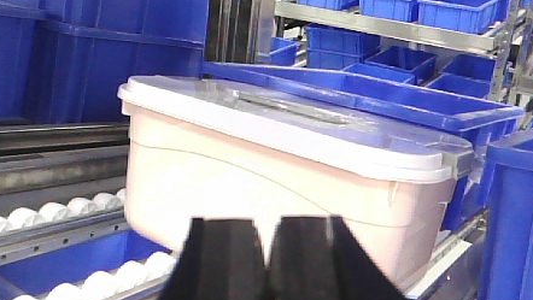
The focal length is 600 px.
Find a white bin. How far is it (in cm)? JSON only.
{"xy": [222, 150], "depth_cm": 49.7}
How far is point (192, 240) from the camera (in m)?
0.105
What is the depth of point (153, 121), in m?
0.534
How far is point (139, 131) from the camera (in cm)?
54.7
